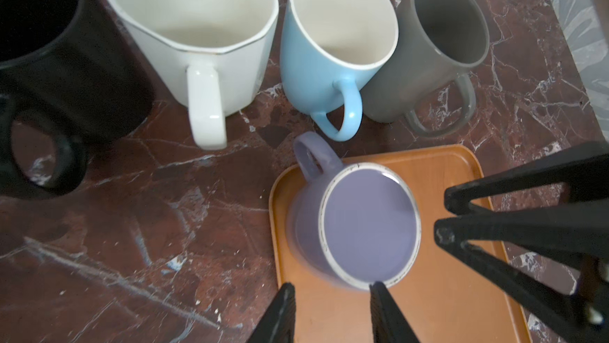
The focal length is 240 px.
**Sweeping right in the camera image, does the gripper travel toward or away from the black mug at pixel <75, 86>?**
away from

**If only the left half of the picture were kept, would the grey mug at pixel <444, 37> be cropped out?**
yes

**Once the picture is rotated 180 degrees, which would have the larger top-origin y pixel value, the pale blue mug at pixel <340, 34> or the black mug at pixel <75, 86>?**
the pale blue mug

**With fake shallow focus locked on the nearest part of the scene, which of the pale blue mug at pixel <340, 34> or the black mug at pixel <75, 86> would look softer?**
the pale blue mug

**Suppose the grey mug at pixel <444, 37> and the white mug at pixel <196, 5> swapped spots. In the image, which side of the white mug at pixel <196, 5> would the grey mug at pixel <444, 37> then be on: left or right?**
left

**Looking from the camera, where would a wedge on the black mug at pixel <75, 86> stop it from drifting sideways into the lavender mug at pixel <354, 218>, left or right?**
right

